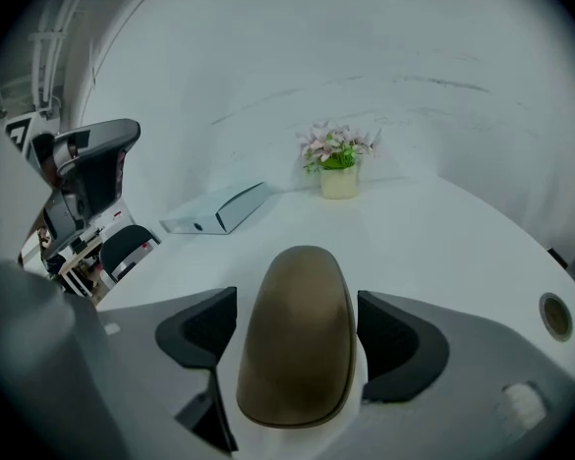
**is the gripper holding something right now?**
yes, it is

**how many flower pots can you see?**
there is one flower pot.

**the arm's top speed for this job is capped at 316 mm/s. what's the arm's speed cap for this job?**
the arm's speed is capped at 316 mm/s.

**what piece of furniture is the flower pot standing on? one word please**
table

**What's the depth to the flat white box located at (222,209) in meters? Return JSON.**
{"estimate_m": 0.329}

